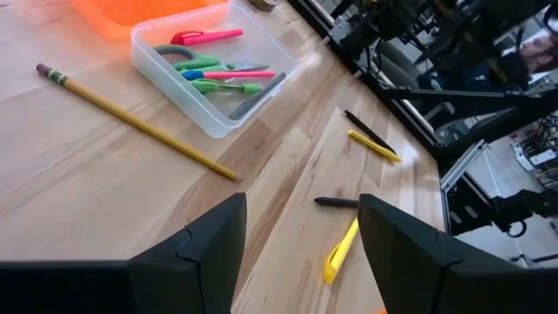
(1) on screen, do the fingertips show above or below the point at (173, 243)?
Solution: Above
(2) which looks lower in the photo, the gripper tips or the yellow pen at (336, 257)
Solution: The yellow pen at (336, 257)
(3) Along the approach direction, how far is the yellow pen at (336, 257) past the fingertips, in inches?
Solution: ~6.1 in
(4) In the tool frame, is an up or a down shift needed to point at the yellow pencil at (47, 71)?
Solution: Up
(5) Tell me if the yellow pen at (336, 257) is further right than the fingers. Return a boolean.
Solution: True
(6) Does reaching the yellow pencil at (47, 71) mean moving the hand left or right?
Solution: Left
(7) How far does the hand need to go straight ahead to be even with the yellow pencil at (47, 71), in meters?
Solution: ~0.133 m
